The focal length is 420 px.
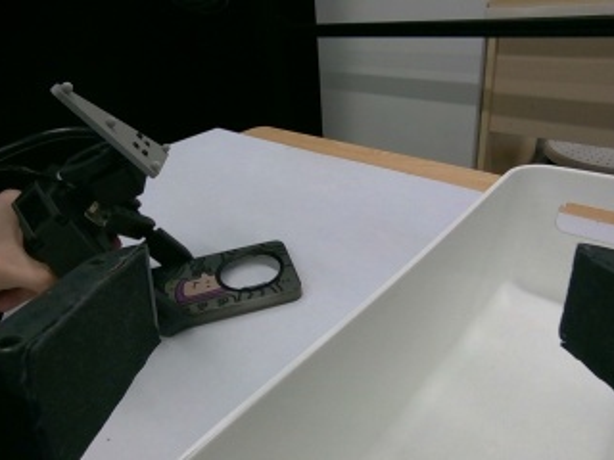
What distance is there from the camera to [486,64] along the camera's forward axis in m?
1.326

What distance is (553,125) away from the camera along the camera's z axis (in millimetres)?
1293

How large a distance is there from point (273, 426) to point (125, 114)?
3.789 feet

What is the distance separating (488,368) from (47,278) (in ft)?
0.890

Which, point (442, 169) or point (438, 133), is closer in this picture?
point (442, 169)

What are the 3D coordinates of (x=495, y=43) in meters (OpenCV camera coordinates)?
(0.592, -0.585, 1.278)

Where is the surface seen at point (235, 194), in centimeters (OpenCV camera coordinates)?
(-8.5, -4.2, 50.0)

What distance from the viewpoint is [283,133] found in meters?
0.760

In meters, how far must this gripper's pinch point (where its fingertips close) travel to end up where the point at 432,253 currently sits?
0.099

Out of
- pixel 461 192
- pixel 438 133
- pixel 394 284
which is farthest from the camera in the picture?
pixel 438 133

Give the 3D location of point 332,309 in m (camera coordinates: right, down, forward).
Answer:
(0.019, 0.058, 0.306)

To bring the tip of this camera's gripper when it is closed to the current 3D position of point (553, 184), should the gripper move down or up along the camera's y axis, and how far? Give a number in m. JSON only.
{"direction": "up", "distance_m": 0.035}

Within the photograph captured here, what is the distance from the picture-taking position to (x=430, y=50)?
1.414 m

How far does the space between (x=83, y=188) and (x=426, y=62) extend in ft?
4.666

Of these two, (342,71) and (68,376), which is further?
(342,71)

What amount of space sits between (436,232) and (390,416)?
20.6cm

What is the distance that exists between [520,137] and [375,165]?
145.6 cm

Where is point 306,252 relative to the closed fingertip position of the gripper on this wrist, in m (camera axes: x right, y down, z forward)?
(-0.013, 0.013, 0.263)

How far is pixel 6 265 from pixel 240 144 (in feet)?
1.498

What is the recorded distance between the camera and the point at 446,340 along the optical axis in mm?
242

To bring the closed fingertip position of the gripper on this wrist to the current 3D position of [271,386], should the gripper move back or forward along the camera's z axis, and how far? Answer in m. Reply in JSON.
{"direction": "forward", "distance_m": 0.025}

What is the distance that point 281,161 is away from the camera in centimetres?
58.3

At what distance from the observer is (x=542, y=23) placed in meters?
0.951

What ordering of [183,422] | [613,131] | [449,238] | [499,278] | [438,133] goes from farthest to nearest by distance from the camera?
[438,133] → [613,131] → [499,278] → [183,422] → [449,238]

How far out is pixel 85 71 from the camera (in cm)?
101.2

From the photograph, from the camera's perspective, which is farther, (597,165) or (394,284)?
(597,165)

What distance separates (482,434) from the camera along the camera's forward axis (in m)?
0.206
